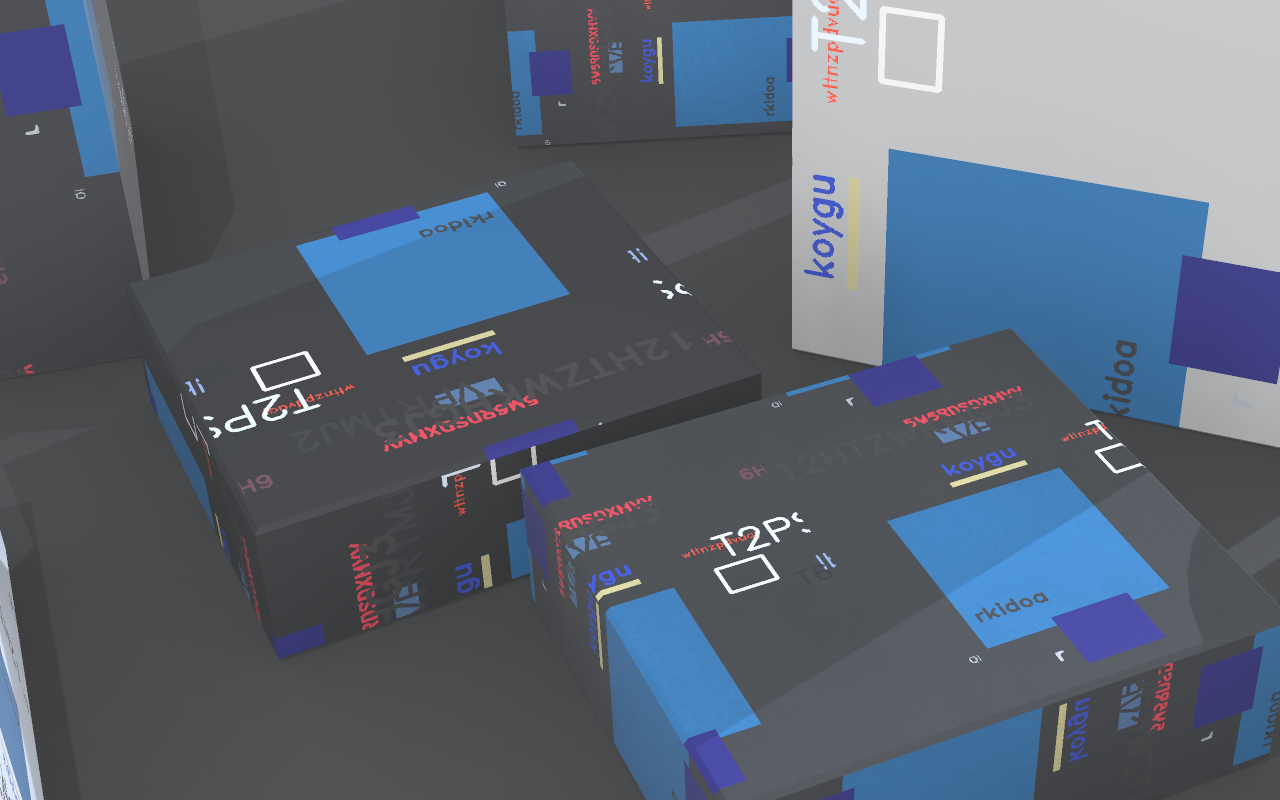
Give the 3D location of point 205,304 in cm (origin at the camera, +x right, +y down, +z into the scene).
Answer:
(-7.3, -1.6, 36.8)

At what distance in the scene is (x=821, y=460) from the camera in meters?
0.326

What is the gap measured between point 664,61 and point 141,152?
11.2cm

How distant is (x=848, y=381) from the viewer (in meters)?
0.341

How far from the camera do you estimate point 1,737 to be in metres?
0.269

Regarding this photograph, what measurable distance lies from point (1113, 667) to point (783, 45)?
0.622 feet

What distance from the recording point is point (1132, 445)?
1.213 ft

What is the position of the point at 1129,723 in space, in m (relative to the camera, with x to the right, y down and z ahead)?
(0.065, 0.043, 0.294)

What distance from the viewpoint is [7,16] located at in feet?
1.173

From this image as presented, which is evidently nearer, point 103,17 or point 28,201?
point 28,201

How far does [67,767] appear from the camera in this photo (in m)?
0.321

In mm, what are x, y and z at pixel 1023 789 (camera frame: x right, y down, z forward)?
(51, 52, 293)

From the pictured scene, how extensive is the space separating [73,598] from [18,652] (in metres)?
0.019

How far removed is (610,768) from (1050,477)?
76 mm

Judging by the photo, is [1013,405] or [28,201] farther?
[28,201]

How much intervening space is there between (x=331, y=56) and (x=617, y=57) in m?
0.080

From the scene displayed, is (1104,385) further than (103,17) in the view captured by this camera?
No

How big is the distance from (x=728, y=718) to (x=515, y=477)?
0.221ft

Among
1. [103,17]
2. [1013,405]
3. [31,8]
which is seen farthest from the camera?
[103,17]

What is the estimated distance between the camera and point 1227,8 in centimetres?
32.5

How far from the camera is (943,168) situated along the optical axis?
0.360 meters

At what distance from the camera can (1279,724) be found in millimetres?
318

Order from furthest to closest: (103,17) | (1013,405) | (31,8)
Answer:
(103,17), (31,8), (1013,405)
